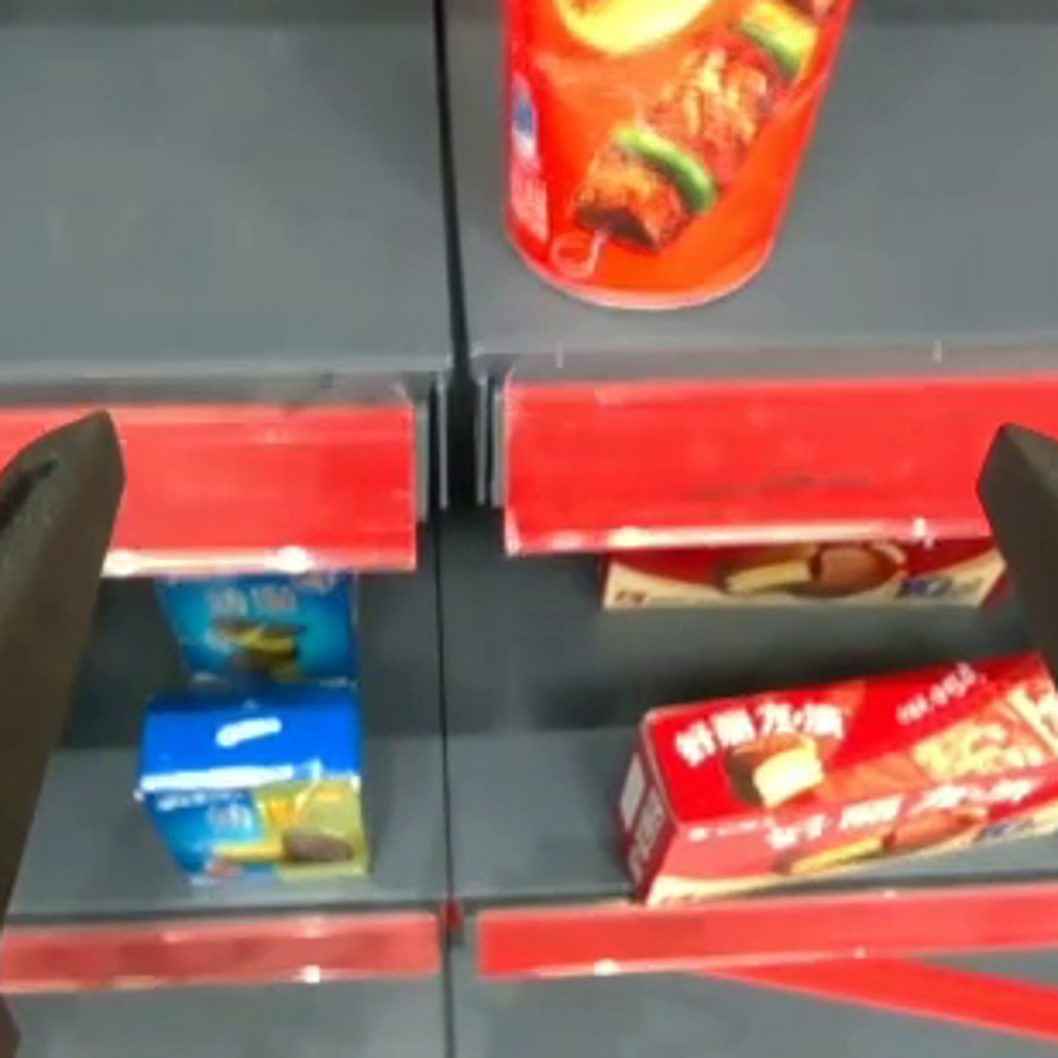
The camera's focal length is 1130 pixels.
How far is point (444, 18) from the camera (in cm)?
31.5
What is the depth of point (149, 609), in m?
0.57
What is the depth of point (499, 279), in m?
0.25
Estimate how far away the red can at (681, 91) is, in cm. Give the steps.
True span ≈ 6.0 cm
Endpoints: (506, 91), (819, 91)
Span in pixels = 819 − 506 = 313 px
Distance = focal length × true span / span in pixels = 1130 × 6.0 / 313 = 21.7 cm
